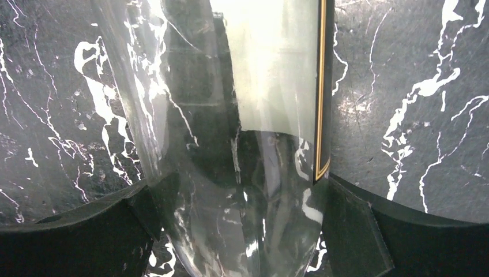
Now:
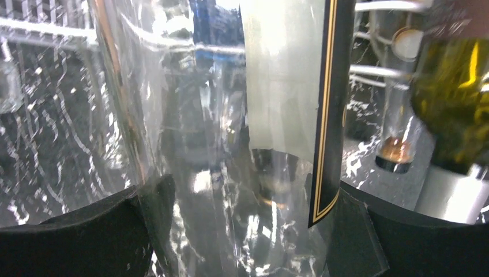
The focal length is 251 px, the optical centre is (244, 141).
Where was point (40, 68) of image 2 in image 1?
out of view
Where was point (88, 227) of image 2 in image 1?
on the gripper
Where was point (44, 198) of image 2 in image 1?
out of view
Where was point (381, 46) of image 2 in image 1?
out of view
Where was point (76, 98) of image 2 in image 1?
out of view
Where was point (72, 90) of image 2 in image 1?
out of view
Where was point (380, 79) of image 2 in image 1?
out of view
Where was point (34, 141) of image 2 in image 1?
out of view
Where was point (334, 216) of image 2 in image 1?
on the gripper
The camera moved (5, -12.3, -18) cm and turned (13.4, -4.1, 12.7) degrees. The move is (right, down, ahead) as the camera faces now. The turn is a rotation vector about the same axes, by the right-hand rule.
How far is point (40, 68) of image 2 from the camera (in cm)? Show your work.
In image 1: out of view, so can't triangulate
Depth by eye ≈ 30.4 cm
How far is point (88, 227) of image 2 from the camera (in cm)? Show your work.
In image 1: it moves with the camera, so can't triangulate
Depth by eye ≈ 6.8 cm
